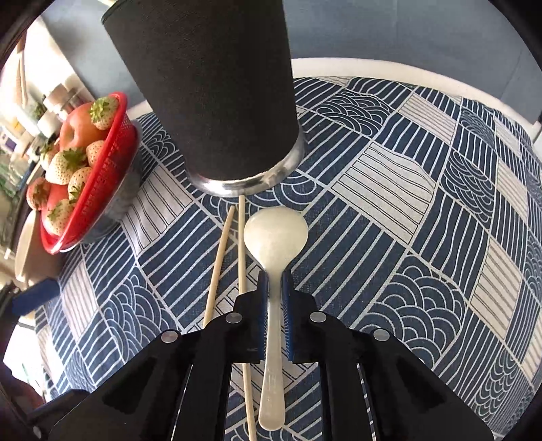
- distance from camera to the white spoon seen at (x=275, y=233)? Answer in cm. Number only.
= 13.1
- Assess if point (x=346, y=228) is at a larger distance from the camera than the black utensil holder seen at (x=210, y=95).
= yes
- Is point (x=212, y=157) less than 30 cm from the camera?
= yes
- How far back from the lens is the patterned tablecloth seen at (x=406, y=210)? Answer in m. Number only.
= 0.133
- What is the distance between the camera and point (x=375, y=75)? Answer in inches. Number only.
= 8.7
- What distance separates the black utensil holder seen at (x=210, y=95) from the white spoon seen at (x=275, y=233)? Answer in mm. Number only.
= 90
